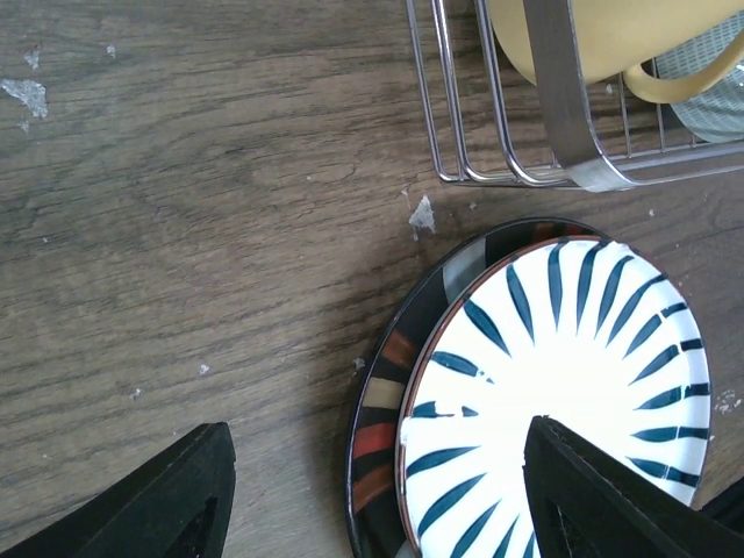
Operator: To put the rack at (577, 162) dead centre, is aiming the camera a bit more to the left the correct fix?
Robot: no
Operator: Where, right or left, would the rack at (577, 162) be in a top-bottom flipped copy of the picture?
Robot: right
